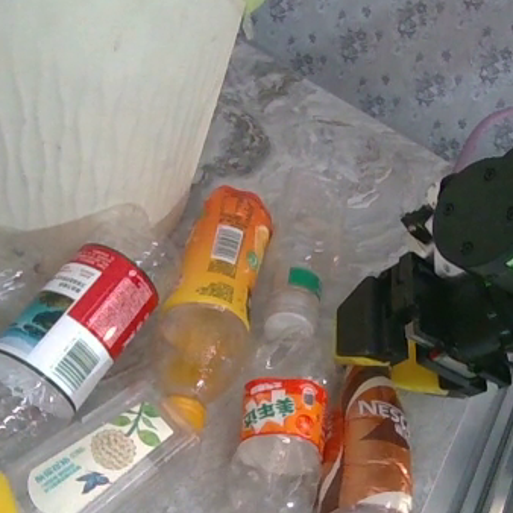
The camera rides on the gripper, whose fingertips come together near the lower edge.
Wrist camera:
### The brown bottle at 366,454 — left of the gripper or not?
No.

### With 30 centimetres more along my pointing direction, would I still be short of the brown bottle at 366,454?
No.

